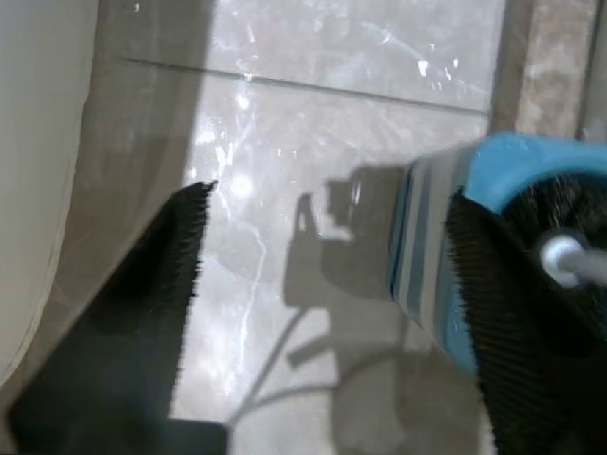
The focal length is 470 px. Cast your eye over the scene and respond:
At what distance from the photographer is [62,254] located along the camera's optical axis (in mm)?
380

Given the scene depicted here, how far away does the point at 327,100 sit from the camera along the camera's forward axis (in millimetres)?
372

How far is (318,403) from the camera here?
1.255ft

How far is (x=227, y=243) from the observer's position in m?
0.377

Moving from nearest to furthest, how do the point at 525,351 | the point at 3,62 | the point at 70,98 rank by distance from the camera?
the point at 525,351 → the point at 3,62 → the point at 70,98

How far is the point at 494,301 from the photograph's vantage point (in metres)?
0.096

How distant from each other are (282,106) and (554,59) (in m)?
0.194

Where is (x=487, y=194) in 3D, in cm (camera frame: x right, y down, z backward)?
(7.5, -1.4, -19.4)

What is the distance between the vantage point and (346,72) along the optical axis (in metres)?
0.372

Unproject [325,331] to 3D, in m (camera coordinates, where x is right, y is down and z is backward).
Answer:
(0.017, 0.083, -0.379)

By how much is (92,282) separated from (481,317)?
0.354 meters

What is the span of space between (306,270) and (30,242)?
0.213 metres

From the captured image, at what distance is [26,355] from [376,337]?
29.2cm

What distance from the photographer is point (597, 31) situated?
314 mm

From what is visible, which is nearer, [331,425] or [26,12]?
[26,12]

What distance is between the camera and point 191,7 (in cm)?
37.2

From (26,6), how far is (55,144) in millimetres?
100

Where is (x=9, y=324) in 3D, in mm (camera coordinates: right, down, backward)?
(-226, 74, -347)

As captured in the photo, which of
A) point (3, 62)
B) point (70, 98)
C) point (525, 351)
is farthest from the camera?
point (70, 98)

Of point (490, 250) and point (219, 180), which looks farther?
point (219, 180)

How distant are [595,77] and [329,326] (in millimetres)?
256

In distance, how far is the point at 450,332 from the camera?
20.7 centimetres

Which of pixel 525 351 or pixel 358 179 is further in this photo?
pixel 358 179
